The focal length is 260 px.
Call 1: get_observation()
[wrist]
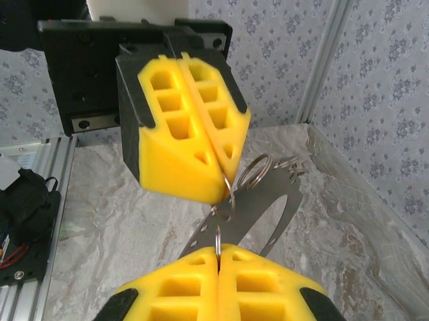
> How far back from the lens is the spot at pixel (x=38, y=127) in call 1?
Approximately 68.9 centimeters.
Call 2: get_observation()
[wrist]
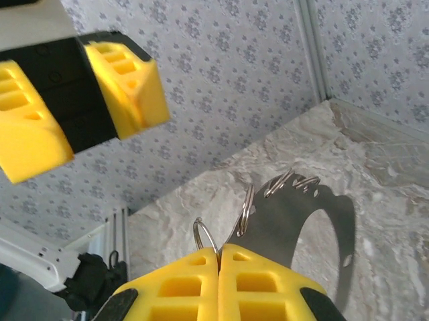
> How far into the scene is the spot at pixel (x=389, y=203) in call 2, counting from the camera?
Approximately 47.8 centimeters.
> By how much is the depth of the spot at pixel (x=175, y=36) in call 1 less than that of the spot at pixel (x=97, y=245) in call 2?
61.5 centimeters.
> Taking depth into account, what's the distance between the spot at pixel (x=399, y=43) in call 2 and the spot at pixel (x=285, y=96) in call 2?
Approximately 33.9 centimeters.
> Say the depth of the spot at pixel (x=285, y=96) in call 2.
Approximately 82.3 centimeters.
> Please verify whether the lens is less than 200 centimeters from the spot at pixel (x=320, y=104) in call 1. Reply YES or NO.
YES.
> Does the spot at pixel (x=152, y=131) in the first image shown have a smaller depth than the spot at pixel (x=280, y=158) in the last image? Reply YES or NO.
YES.
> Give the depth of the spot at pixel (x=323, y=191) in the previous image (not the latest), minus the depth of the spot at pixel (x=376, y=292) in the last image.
25.6 centimeters.
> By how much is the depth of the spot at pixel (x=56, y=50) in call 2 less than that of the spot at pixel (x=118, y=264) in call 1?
32.0 centimeters.
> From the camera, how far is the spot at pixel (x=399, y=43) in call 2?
Approximately 52.3 centimeters.
